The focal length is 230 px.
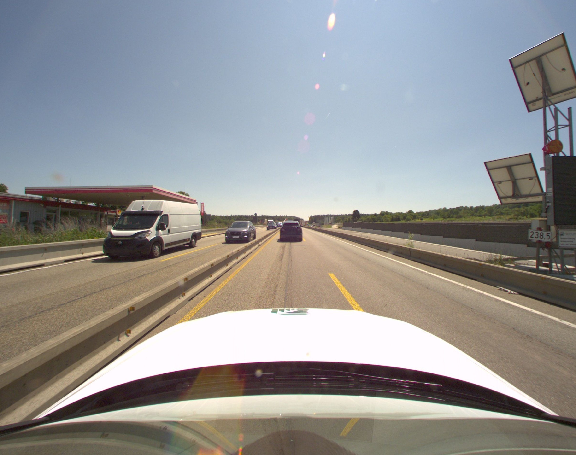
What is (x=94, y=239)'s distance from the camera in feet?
35.4

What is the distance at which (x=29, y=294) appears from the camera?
16.9 ft

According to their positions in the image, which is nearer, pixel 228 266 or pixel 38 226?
pixel 228 266

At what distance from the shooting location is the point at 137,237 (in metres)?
9.95

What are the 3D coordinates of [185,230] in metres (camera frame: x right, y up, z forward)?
(-5.81, -0.16, 13.21)

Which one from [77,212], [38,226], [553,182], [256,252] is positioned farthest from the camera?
[77,212]

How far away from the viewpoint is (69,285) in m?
5.84

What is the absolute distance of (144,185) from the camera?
2642cm

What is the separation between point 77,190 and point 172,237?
79.1ft

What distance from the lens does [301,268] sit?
7666 millimetres

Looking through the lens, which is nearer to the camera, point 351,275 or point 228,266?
point 351,275

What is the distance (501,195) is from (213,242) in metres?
17.1

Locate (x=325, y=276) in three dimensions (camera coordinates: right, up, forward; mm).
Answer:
(1047, -1329, 6537)

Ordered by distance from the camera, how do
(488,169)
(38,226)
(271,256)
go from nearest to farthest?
(488,169)
(271,256)
(38,226)

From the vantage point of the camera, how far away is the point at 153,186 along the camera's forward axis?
26.6m

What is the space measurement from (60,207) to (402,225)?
83.6 meters

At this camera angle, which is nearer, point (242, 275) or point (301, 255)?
point (242, 275)

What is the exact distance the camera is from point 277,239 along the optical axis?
2003 centimetres

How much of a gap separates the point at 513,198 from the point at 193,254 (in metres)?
12.3

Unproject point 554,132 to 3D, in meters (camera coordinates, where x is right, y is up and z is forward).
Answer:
(6.81, 2.39, 5.90)

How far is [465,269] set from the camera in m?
6.91

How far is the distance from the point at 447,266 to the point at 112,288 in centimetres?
955

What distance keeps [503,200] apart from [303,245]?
387 inches
